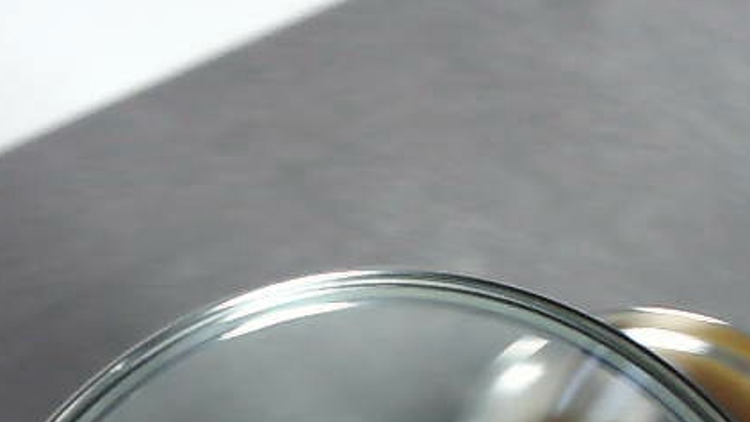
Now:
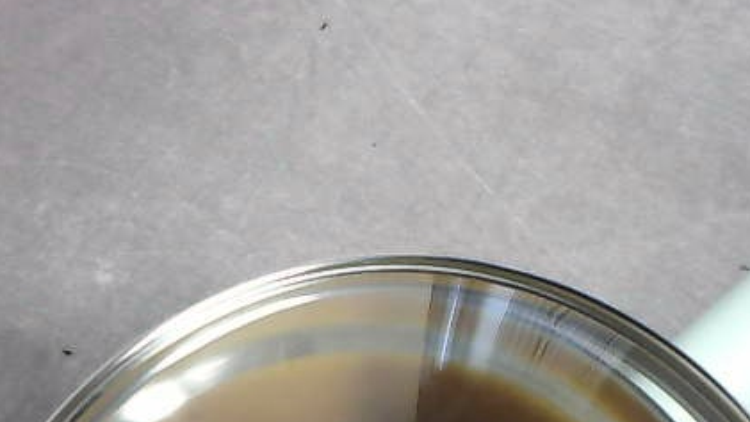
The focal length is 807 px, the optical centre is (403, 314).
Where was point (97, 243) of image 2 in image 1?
[468, 245]
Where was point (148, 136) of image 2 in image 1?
[514, 186]
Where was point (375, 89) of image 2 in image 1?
[678, 201]
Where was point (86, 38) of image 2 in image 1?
[484, 108]
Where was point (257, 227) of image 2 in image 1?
[576, 269]
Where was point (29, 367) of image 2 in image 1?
hidden
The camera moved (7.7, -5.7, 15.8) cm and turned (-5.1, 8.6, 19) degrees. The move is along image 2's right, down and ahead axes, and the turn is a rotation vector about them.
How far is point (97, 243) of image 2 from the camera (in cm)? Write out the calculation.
Match in image 1: (468, 245)
Lens distortion: small
Corrected for the turn = (468, 245) rotated by (5.1, -8.6, -19) degrees = (310, 175)
Parallax in x = 310 - 97 = 213 px
Pixels from centre = 310 - 403 = -93 px
Depth = (focal length · move right - pixels from centre · move ahead) / parallax = (807 · 7.7 - (-93) · 15.8) / 213 = (6213.9 - (-1469.4)) / 213 = 7683.3 / 213 = 36.1 cm
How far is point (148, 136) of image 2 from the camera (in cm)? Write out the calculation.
Match in image 1: (514, 186)
Lens distortion: small
Corrected for the turn = (514, 186) rotated by (5.1, -8.6, -19) degrees = (335, 103)
Parallax in x = 335 - 148 = 187 px
Pixels from centre = 335 - 403 = -68 px
Depth = (focal length · move right - pixels from centre · move ahead) / parallax = (807 · 7.7 - (-68) · 15.8) / 187 = (6213.9 - (-1074.4)) / 187 = 7288.3 / 187 = 39.0 cm
